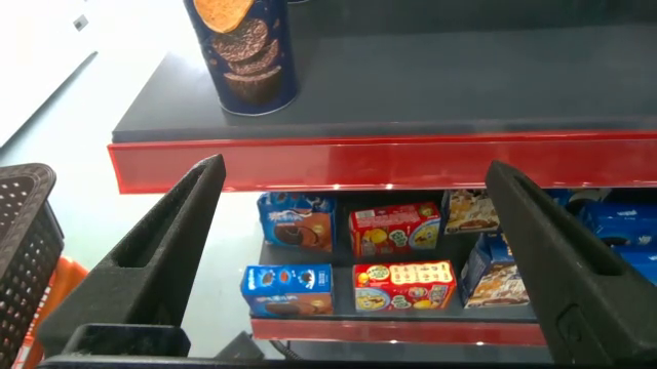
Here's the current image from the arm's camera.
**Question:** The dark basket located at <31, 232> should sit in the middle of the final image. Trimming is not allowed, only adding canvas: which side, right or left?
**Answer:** left

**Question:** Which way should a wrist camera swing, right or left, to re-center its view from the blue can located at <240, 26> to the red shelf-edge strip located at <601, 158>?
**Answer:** right

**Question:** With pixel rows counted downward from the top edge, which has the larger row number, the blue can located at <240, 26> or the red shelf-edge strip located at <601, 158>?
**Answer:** the red shelf-edge strip

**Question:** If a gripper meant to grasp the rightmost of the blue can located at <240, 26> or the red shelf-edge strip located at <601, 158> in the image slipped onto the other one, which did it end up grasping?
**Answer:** the blue can

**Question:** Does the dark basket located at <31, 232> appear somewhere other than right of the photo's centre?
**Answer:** yes

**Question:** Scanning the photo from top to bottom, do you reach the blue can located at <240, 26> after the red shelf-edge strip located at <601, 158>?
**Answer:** no

